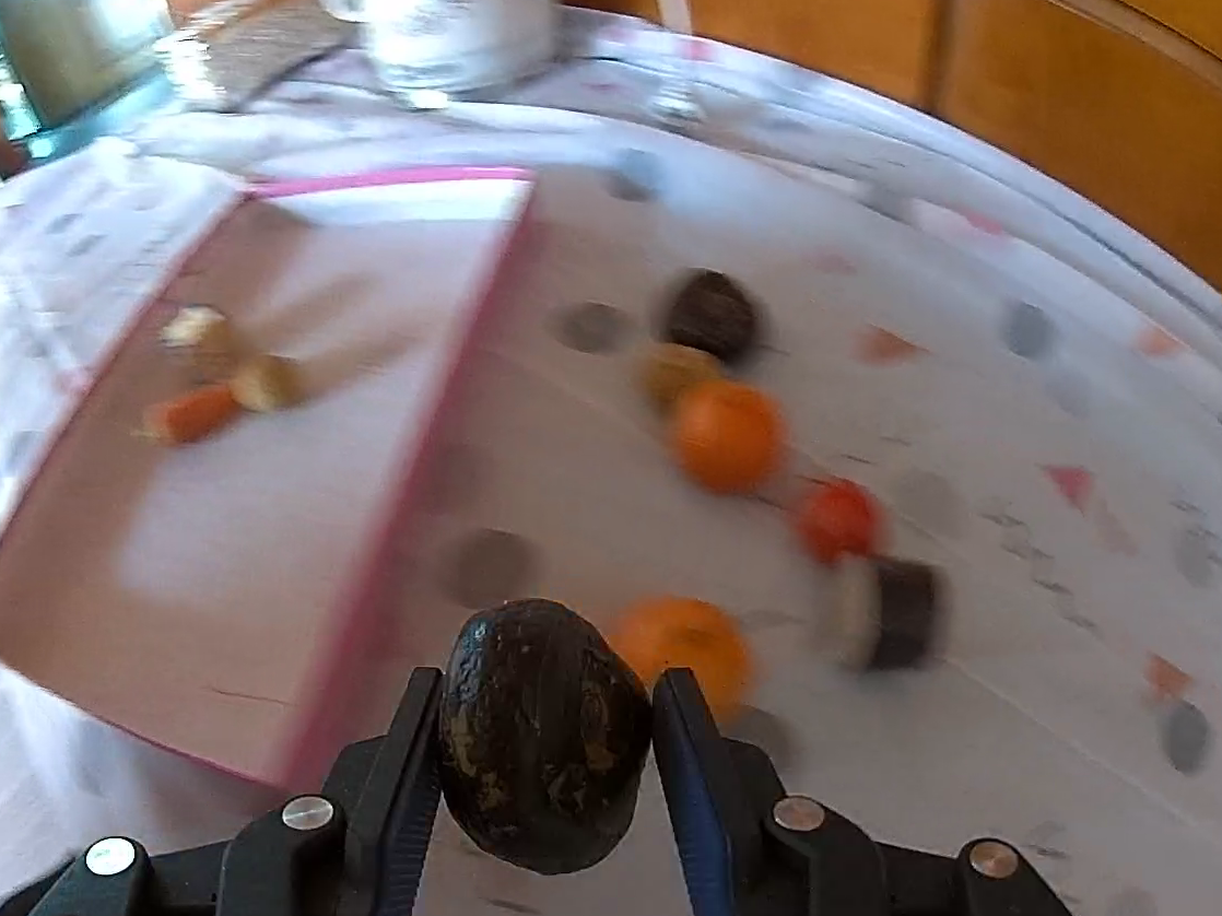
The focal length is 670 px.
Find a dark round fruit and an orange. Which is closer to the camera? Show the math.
Dark round fruit: pixel (544, 734), depth ≈ 9.8 cm
Orange: pixel (686, 635), depth ≈ 17.4 cm
Compare the depths: 9.8 < 17.4
Closer: dark round fruit
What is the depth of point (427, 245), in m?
0.329
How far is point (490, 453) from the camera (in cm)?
25.2
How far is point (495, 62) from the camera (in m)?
0.426
